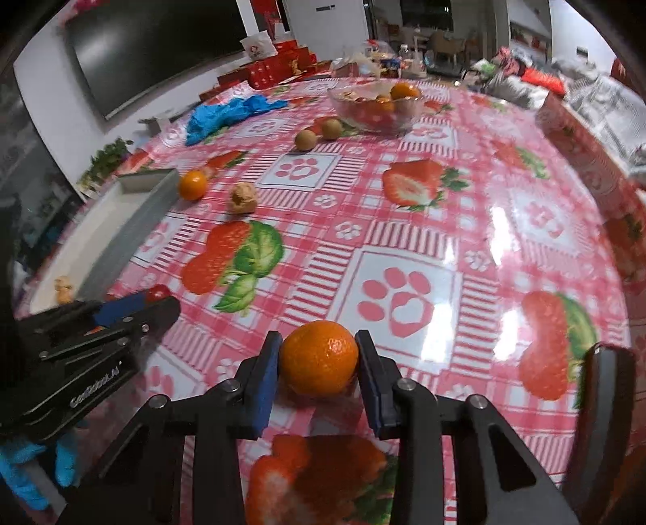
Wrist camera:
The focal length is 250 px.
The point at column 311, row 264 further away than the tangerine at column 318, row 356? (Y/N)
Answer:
Y
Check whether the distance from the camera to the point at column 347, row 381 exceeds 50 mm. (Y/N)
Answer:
Y
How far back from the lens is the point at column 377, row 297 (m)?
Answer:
approximately 0.144 m
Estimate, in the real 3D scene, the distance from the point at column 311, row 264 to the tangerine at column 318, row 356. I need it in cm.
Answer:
approximately 8.1 cm
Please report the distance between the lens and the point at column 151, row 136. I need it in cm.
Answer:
approximately 142.5 cm
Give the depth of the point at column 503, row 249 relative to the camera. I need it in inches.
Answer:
approximately 5.7 in
